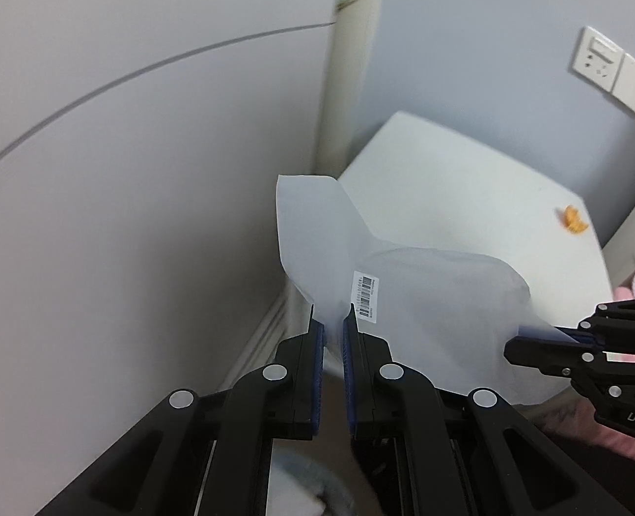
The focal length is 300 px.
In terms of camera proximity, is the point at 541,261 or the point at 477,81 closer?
the point at 541,261

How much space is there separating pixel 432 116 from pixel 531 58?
21.3 centimetres

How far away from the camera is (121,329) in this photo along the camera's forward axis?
0.820 feet

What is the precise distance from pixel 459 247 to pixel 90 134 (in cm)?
31.6

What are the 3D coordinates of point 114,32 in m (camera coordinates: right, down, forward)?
(-0.133, -0.139, 0.119)

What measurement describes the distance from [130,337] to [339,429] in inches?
20.66

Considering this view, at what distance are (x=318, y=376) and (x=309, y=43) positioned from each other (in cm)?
40.0

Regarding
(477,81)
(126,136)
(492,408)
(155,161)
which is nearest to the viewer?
(492,408)

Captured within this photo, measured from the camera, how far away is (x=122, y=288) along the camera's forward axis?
0.773 ft

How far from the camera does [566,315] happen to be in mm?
208

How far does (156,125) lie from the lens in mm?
199

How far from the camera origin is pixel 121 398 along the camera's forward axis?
27.3 centimetres

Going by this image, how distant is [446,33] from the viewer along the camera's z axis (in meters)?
0.349

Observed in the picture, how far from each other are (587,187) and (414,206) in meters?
0.420

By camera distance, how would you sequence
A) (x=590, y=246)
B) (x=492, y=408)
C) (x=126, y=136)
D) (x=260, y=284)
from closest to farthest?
(x=492, y=408) < (x=126, y=136) < (x=590, y=246) < (x=260, y=284)

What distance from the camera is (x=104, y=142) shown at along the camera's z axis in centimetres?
16.2

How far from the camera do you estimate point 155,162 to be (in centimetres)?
21.7

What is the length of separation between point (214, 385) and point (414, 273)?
1.703 ft

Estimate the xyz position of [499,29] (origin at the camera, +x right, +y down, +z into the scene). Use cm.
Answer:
(27.6, -34.7, 30.1)

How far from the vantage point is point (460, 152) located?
39.3 centimetres

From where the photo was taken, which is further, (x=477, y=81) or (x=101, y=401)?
(x=477, y=81)

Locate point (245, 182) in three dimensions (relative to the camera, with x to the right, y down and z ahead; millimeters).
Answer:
(-90, -93, 361)

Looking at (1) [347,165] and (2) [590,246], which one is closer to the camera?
(2) [590,246]
